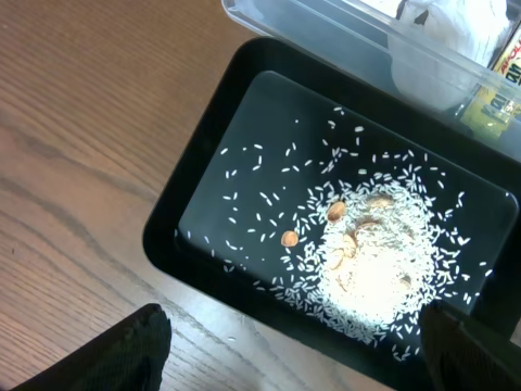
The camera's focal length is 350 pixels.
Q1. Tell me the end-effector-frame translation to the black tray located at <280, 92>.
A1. Left 0.3 inches / up 0.8 inches / forward 9.0 inches

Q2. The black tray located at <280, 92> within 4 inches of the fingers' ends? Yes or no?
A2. No

